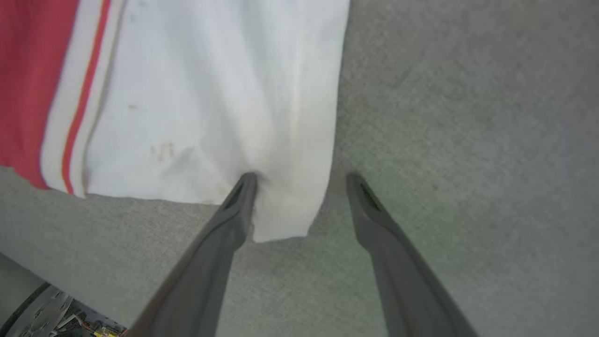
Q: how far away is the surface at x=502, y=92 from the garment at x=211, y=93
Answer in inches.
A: Measured point to point, the garment at x=211, y=93 and the surface at x=502, y=92 are 4.8 in apart.
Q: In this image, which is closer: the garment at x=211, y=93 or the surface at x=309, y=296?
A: Checking the garment at x=211, y=93 against the surface at x=309, y=296, the one with less depth is the garment at x=211, y=93.
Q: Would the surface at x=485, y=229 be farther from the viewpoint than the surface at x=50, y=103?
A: yes
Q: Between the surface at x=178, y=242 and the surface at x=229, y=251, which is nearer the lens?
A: The nearer to the camera, of the surface at x=229, y=251 and the surface at x=178, y=242, is the surface at x=229, y=251.
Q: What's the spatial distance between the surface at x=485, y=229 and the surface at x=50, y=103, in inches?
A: distance from the surface at x=485, y=229 to the surface at x=50, y=103 is roughly 8.5 in
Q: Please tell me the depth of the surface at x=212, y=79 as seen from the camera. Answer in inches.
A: Relative to the camera, the surface at x=212, y=79 sits at a depth of 3.7 in.
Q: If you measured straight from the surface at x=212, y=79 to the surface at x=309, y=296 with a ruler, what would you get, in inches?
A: Between the surface at x=212, y=79 and the surface at x=309, y=296, the distance is 4.8 in.
